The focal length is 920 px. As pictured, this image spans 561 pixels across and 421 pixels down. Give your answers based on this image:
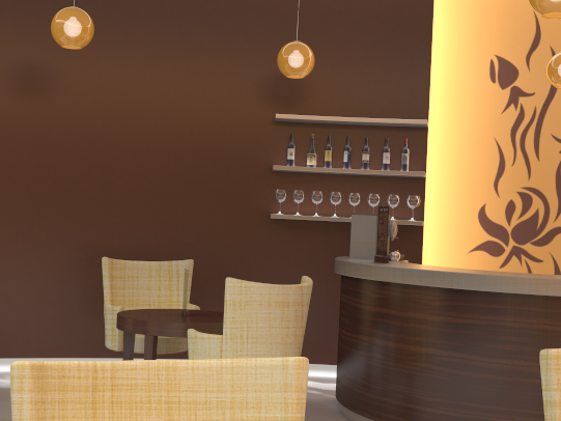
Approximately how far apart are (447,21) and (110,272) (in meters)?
4.13

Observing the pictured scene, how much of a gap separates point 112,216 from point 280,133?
5.41 ft

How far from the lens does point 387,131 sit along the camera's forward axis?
8.16 m

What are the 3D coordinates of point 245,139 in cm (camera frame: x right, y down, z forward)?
(-31, -63, 816)

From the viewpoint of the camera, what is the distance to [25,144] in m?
7.70

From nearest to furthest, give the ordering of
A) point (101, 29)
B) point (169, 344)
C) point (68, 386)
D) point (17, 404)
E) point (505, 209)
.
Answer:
1. point (17, 404)
2. point (68, 386)
3. point (169, 344)
4. point (101, 29)
5. point (505, 209)

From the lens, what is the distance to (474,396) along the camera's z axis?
548 cm

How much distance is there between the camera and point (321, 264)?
8180mm

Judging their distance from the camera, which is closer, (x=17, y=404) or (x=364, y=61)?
(x=17, y=404)

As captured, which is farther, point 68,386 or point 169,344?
point 169,344

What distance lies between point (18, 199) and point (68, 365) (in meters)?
5.77

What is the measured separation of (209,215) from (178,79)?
1.23m

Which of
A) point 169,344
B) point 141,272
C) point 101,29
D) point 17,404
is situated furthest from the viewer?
point 101,29

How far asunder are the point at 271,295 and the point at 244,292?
0.52 feet

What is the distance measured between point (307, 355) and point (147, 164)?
7.21ft

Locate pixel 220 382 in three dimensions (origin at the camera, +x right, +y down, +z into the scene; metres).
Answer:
(-0.15, 0.44, 2.35)

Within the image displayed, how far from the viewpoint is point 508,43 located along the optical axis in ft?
28.4

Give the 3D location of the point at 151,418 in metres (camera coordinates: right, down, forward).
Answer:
(-0.32, 0.52, 2.31)

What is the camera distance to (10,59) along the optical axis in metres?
7.66

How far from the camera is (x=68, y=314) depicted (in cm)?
783

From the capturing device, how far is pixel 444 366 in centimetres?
559

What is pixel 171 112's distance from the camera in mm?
8062

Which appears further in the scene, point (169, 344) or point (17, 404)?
point (169, 344)
